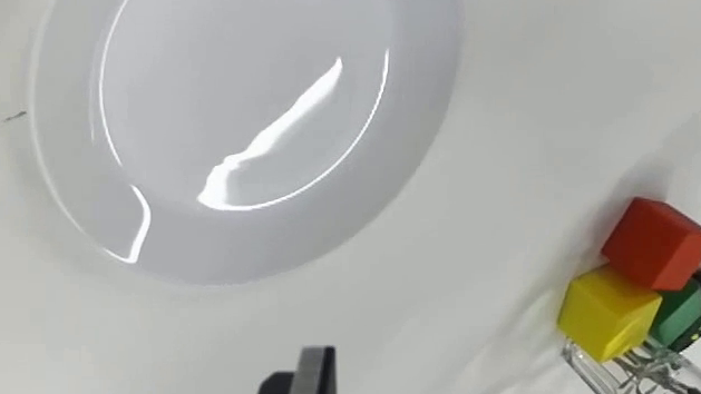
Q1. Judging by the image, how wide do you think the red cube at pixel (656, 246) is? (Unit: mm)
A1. 66 millimetres

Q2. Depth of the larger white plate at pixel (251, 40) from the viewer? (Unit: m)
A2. 0.304 metres

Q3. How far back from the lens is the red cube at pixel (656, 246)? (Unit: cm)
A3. 54.2 centimetres

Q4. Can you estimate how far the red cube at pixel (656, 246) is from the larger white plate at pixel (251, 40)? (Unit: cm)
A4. 34.9 centimetres

